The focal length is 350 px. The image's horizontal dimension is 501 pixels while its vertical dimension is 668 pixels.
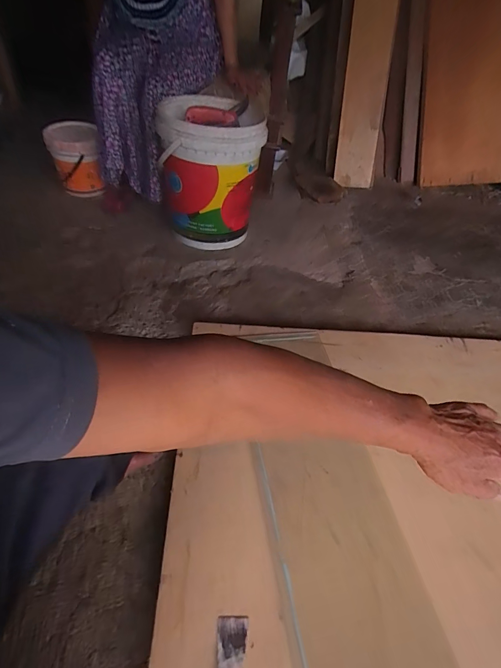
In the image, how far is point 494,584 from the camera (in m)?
0.545

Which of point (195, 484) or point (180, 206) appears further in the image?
point (180, 206)

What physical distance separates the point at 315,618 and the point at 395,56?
2.086 meters

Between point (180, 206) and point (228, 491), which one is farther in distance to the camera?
point (180, 206)

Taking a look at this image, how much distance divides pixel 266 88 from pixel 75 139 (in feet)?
2.189

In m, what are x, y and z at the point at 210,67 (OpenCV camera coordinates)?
(-0.130, -0.865, 1.146)

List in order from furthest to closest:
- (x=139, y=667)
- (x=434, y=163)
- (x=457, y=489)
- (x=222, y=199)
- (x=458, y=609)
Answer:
1. (x=434, y=163)
2. (x=222, y=199)
3. (x=458, y=609)
4. (x=139, y=667)
5. (x=457, y=489)

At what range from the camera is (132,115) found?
1078mm

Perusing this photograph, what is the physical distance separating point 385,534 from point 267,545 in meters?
0.202

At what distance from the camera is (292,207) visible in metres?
1.420

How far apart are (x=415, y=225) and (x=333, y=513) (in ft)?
4.057

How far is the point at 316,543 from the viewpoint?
21.58 inches

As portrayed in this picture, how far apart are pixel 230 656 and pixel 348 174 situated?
169.6 centimetres

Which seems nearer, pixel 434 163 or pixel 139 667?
pixel 139 667

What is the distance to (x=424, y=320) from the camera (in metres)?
1.043

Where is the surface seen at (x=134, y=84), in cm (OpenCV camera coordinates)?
(-33.4, -71.9, 101.6)

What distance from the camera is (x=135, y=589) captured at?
0.520 m

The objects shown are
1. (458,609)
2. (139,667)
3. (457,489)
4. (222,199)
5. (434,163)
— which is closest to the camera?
(457,489)

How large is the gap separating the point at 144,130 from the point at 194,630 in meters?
1.268

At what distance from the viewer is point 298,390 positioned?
26.0cm

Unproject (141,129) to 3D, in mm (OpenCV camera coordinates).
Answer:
(-350, -656, 1133)

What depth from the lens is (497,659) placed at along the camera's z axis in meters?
0.487

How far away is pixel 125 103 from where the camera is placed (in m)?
1.024
